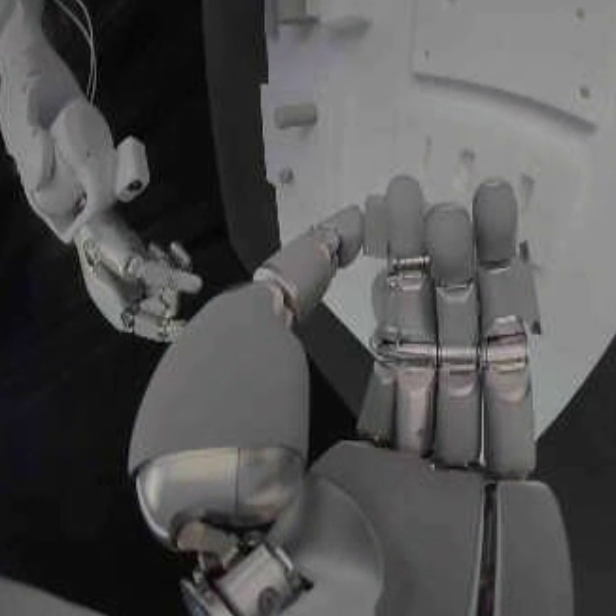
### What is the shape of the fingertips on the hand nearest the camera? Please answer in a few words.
Rounded, dome-like

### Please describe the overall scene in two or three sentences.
A grey robotic hand with metallic joints fills the foreground, positioned over a pale panel that has small pegs and holes. A second robotic arm and hand are visible at the upper left against a dark background.

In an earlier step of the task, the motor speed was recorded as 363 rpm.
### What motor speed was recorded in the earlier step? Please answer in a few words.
363 rpm

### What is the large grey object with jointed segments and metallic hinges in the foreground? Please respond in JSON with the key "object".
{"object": "robotic hand"}

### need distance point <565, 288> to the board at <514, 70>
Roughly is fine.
0.10m

